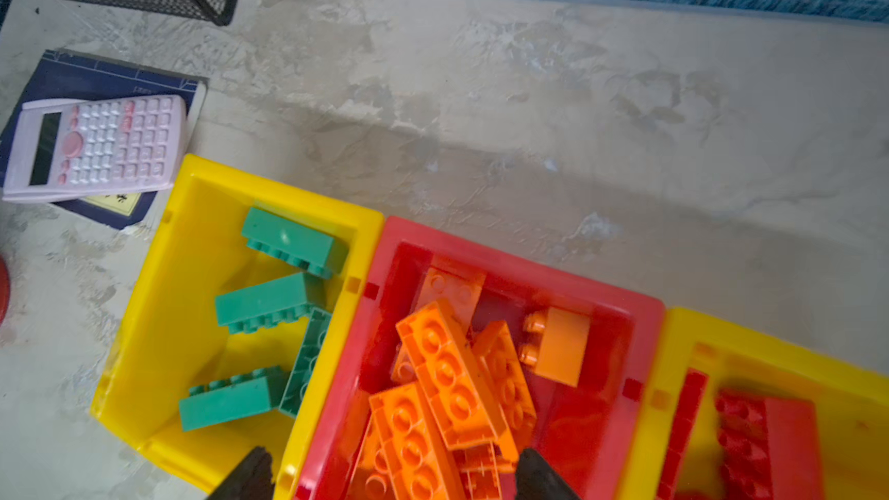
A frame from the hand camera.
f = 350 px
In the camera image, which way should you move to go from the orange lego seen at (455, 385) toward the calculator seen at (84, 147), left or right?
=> left
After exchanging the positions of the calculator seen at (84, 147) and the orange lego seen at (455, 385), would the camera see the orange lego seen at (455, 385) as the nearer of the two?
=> no
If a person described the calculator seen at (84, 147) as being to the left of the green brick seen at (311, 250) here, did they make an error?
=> no
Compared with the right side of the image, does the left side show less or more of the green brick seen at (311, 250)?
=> more
